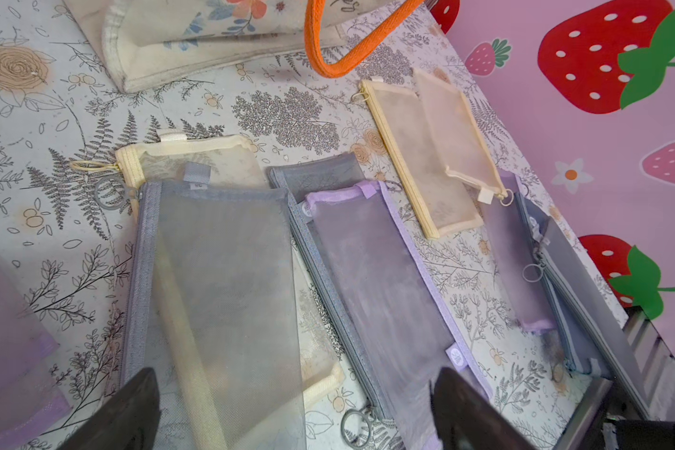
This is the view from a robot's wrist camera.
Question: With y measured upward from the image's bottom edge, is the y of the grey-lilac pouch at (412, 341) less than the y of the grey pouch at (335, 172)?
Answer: Yes.

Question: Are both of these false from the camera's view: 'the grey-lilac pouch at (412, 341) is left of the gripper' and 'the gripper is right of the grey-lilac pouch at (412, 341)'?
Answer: Yes.

